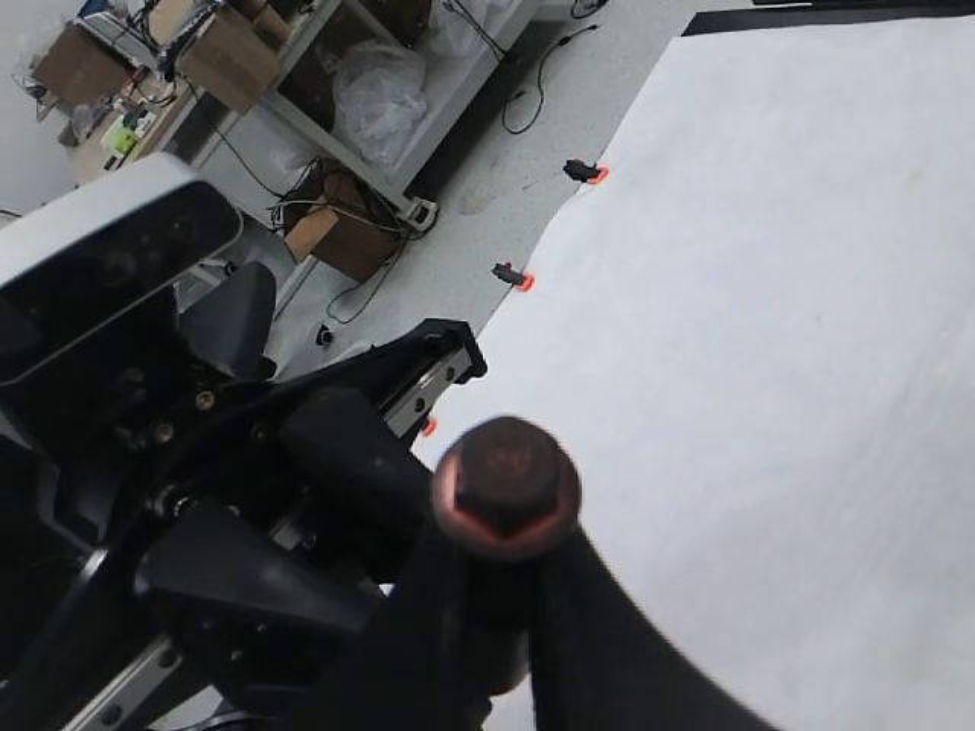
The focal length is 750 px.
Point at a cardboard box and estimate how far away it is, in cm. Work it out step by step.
Pixel: (79, 72)
Opposite edges: (61, 98), (102, 46)
Size in the image = sqrt((102 - 61)^2 + (98 - 46)^2) = 66 px
True size ≈ 29.3 cm
Depth = focal length * true size / size in the image = 750 * 29.3 / 66 = 333.0 cm
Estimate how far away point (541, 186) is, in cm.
229.9
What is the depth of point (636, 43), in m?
2.374
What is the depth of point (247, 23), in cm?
222.1
